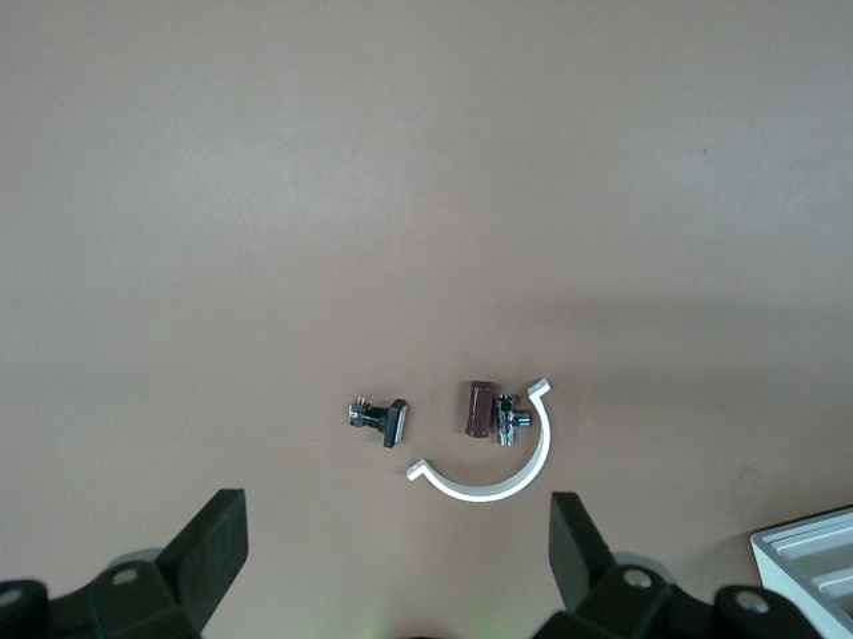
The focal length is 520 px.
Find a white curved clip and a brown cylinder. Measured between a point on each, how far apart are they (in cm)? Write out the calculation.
White curved clip: pixel (499, 491), depth ≈ 61.3 cm
Brown cylinder: pixel (481, 400), depth ≈ 58.6 cm
Gap across the image ≈ 11.6 cm
Depth gap = 61.3 - 58.6 = 2.7 cm
Distance = √(gap across the image² + depth gap²) = √(11.6² + 2.7²) = 11.9 cm
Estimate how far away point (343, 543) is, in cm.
65.0
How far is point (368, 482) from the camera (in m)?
0.635
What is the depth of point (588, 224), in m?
0.573
